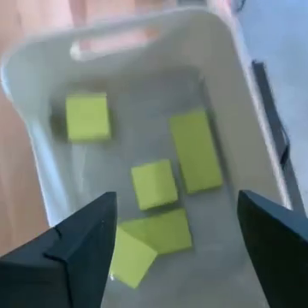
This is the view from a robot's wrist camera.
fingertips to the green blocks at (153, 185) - 0.098 metres.
